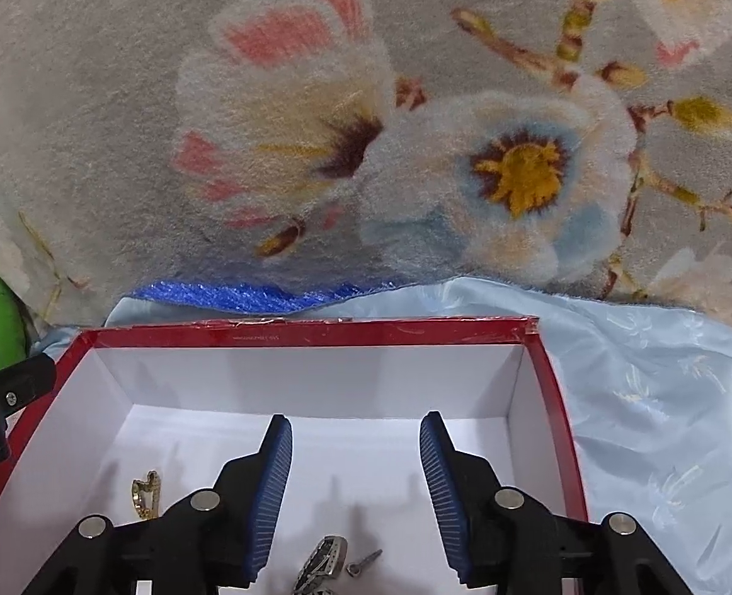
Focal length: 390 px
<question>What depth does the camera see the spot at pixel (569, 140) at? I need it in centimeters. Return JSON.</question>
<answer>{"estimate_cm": 22.3}</answer>
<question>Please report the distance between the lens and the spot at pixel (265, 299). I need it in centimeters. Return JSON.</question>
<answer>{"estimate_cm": 35.3}</answer>
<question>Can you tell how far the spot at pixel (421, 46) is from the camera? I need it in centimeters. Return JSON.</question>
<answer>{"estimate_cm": 20.0}</answer>
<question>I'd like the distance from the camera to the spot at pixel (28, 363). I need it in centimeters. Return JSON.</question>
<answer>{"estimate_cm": 11.9}</answer>
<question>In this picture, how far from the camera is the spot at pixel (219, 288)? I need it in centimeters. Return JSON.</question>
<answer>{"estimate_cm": 35.9}</answer>
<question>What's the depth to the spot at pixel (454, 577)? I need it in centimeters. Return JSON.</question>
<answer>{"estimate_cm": 16.8}</answer>
